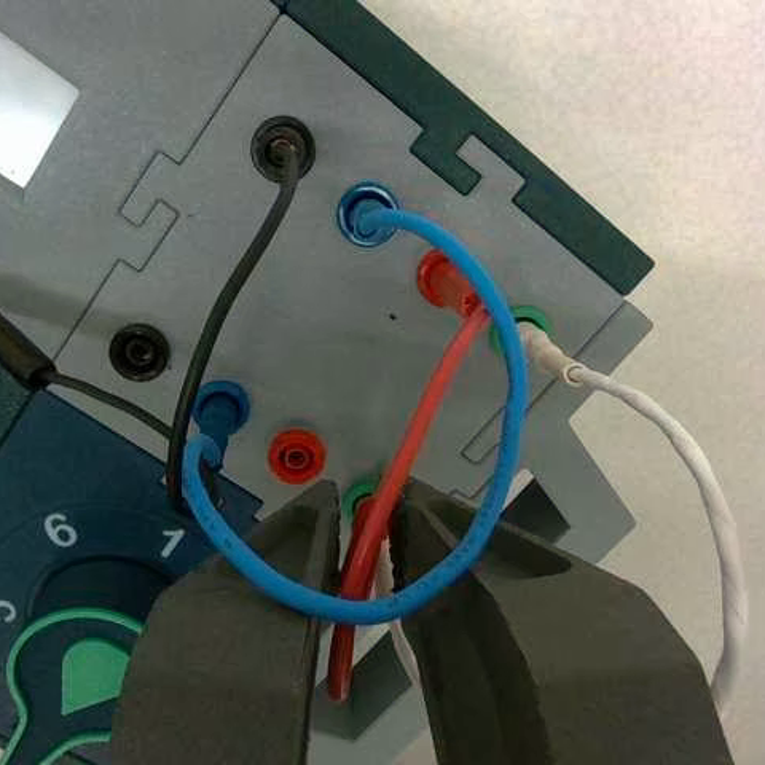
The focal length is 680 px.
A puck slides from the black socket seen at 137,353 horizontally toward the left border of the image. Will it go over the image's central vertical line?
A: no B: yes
A
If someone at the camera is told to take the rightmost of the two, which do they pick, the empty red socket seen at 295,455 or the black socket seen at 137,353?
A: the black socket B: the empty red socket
B
